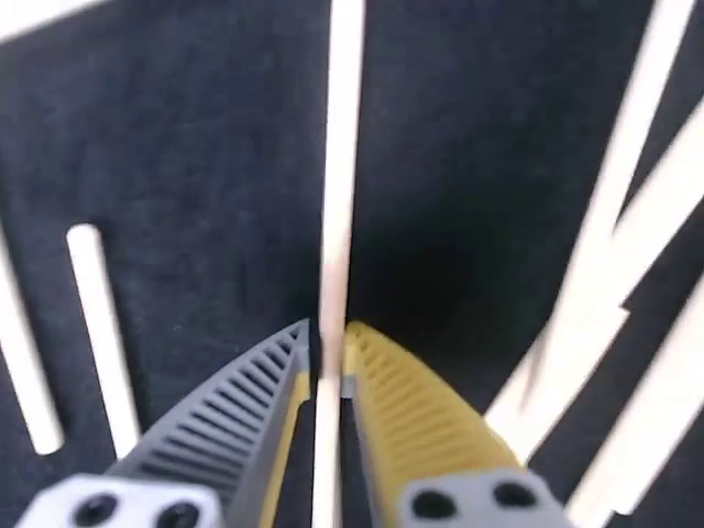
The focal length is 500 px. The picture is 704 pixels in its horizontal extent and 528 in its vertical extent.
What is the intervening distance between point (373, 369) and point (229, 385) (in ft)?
0.10

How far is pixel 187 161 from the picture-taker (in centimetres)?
12.1

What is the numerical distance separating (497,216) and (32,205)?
4.57 inches

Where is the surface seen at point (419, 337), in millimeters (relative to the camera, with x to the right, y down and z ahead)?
(23, 22, 142)

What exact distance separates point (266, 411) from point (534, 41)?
9.4cm

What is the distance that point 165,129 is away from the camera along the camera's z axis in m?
0.12

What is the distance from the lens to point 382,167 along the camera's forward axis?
0.12 meters

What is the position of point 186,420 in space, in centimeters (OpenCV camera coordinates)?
(-2.9, 3.1, 9.6)

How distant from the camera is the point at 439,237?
4.99 inches

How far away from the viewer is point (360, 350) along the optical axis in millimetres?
120

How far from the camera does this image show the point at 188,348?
0.15m

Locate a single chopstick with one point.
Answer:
(342,165)

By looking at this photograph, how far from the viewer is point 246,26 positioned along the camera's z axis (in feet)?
0.35

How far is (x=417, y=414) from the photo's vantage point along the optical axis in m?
0.10

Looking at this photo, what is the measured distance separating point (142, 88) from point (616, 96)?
0.10 m
